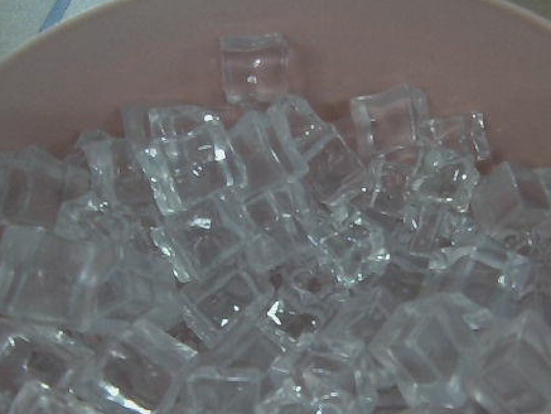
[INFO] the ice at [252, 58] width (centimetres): 2.4
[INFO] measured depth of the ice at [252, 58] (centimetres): 22.1
